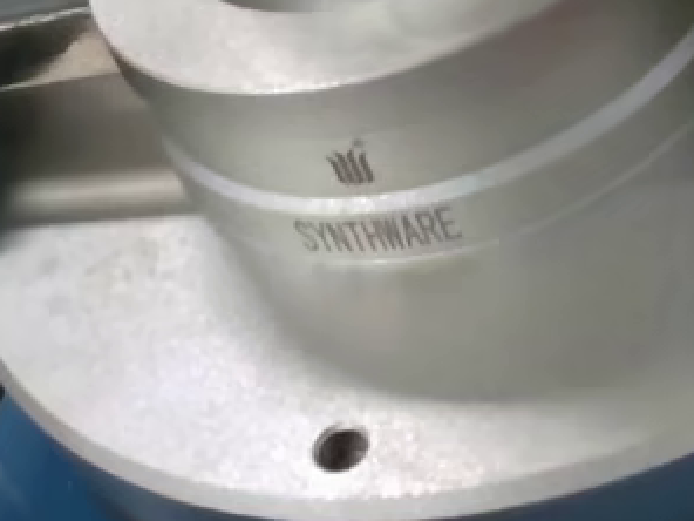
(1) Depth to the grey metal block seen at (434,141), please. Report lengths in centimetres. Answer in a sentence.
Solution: The estimated depth of the grey metal block seen at (434,141) from the camera is 15.3 centimetres.
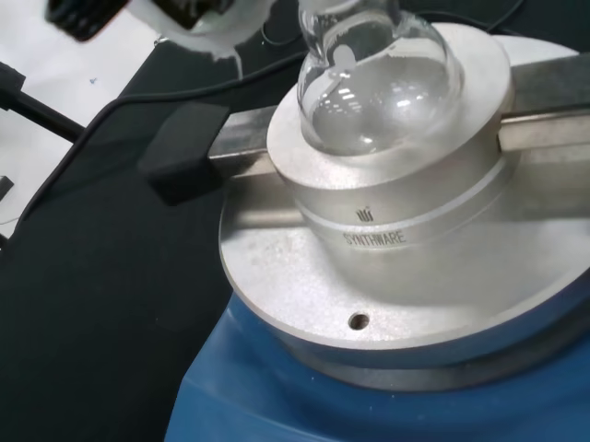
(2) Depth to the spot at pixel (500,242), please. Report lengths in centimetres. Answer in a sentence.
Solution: The estimated depth of the spot at pixel (500,242) from the camera is 15.6 centimetres.
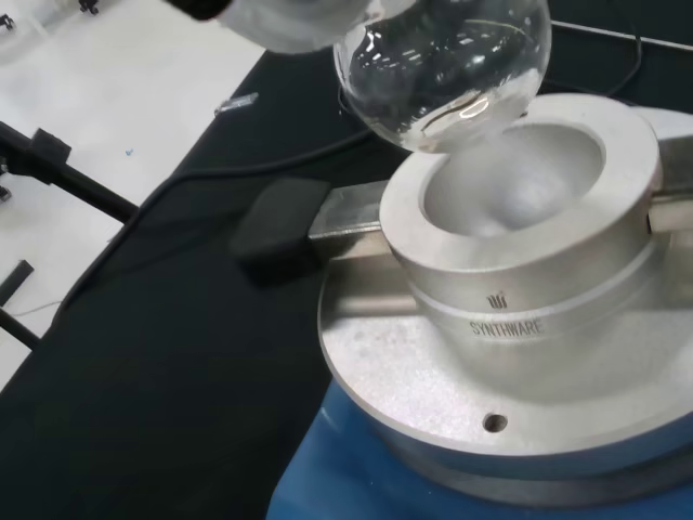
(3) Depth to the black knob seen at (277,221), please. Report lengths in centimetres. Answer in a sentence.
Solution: The estimated depth of the black knob seen at (277,221) from the camera is 22.5 centimetres.
